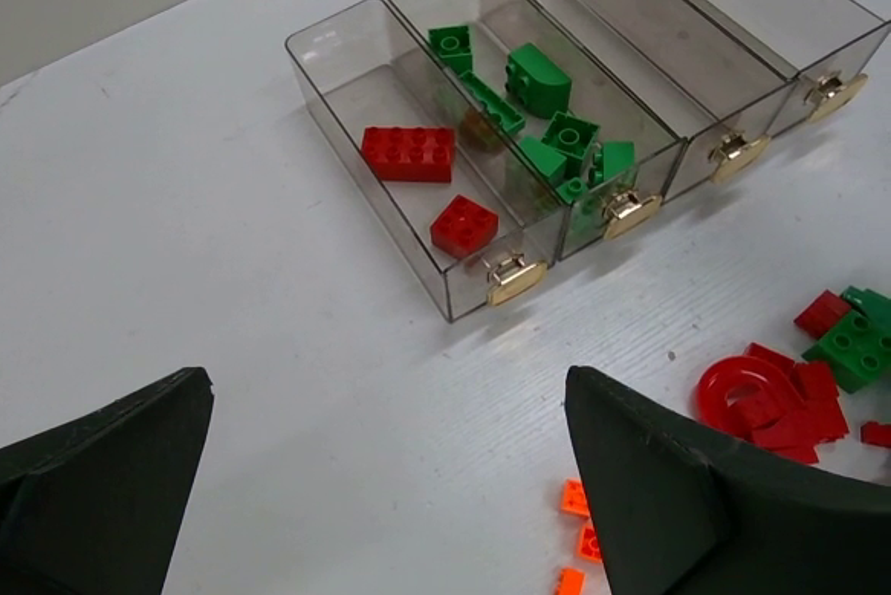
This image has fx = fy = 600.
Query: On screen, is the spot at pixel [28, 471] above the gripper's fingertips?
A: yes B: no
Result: B
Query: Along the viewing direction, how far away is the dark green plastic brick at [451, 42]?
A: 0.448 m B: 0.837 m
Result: A
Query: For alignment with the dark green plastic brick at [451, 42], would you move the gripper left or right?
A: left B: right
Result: B
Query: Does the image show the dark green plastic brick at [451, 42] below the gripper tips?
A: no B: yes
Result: A
